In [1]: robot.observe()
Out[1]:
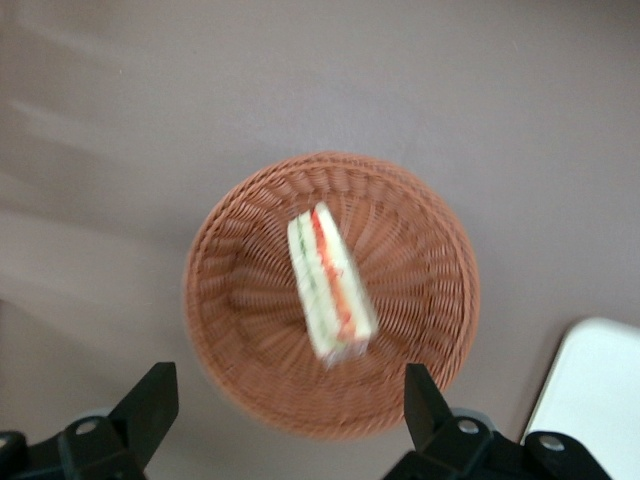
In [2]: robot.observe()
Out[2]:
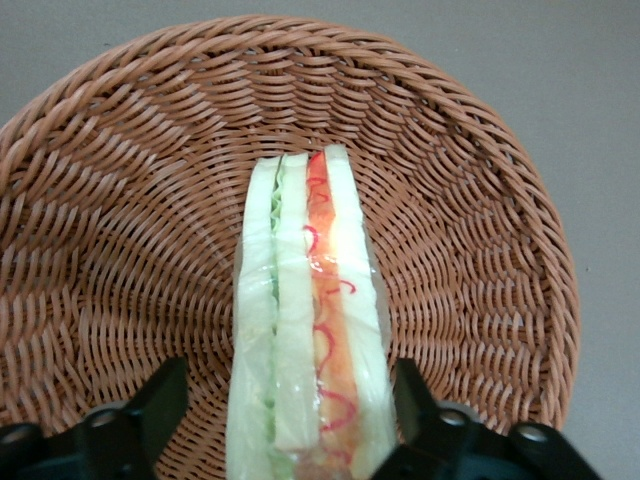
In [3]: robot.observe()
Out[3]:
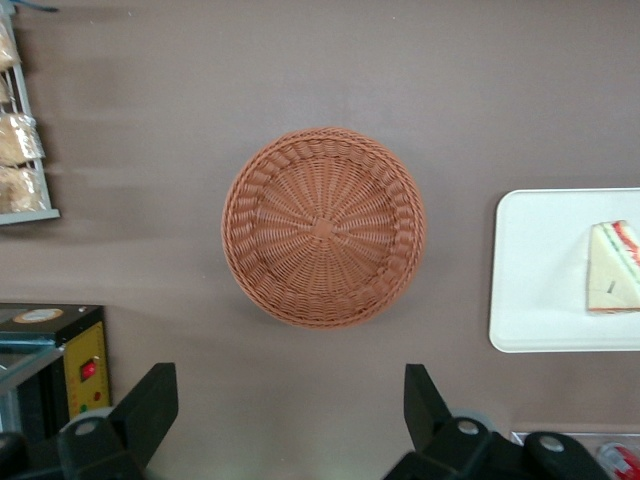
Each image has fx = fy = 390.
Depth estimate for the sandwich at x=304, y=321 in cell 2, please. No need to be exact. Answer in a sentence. The sandwich at x=304, y=321 in cell 2 sits 13 cm from the camera.
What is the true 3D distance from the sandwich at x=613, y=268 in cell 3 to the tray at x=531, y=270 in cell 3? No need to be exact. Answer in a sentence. Taking depth into account, the sandwich at x=613, y=268 in cell 3 and the tray at x=531, y=270 in cell 3 are 13 cm apart.
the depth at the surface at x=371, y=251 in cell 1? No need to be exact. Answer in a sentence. Seen from the camera, the surface at x=371, y=251 in cell 1 lies at a depth of 41 cm.
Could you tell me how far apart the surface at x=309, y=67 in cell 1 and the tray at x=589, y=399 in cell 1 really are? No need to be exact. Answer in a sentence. Between the surface at x=309, y=67 in cell 1 and the tray at x=589, y=399 in cell 1, the distance is 49 cm.
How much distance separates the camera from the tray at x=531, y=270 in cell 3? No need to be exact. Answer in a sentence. Relative to the camera, the tray at x=531, y=270 in cell 3 sits at a depth of 62 cm.
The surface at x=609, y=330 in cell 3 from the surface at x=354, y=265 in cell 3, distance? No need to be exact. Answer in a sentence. Measured in 3D, the distance from the surface at x=609, y=330 in cell 3 to the surface at x=354, y=265 in cell 3 is 44 cm.
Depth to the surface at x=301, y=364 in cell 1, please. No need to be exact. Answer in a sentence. Measured from the camera, the surface at x=301, y=364 in cell 1 is 44 cm away.
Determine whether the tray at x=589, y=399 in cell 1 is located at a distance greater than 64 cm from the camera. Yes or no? No
